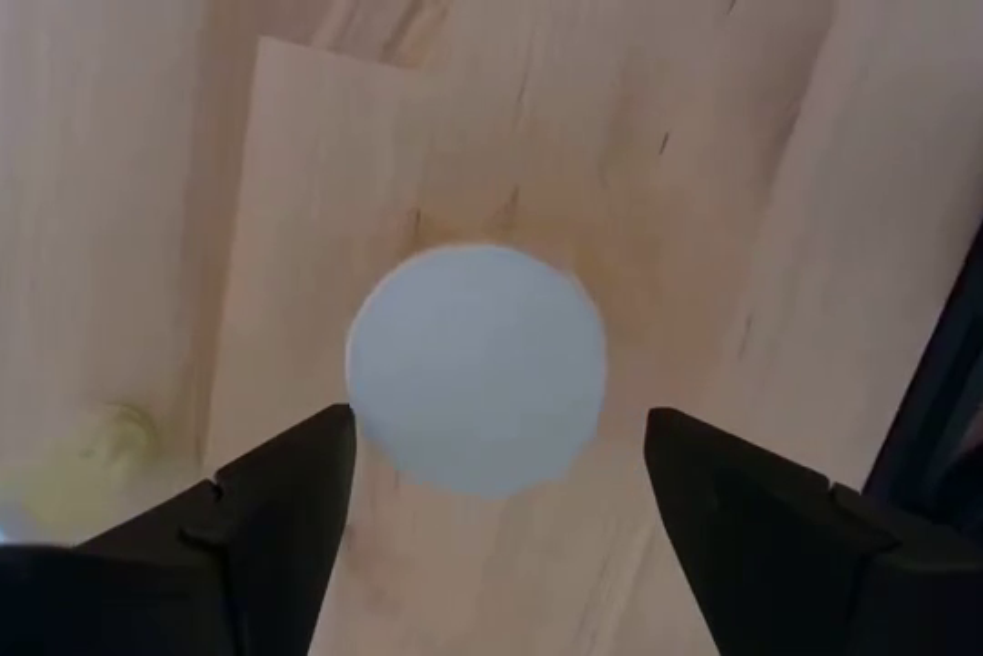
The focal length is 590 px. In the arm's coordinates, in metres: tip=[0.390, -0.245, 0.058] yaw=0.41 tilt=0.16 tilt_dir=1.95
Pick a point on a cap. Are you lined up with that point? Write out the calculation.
Cap: at (481, 370)
Going straight down, the gripper lands at: (510, 436)
Gap right in the picture ≈ -0.005 m
Gap up in the picture ≈ 0.014 m
Picture right, in the arm's axes = (cos(yaw), sin(yaw)) = (cos(0.41), sin(0.41)) = (0.917, 0.399)
Picture up, in the arm's axes = (-sin(yaw), cos(yaw)) = (-0.399, 0.917)
Move = gap right × picture right + gap up × picture up = -0.005 × (0.917, 0.399) + 0.014 × (-0.399, 0.917) = (-0.010, 0.011) m
Target = tip + move = (0.390, -0.245) + (-0.010, 0.011) = (0.380, -0.234) m
Distance to move = √((-0.010)² + 0.011²) = 0.015 m
Lined up (within 0.02 m)? 0.015 < 0.02, so yes
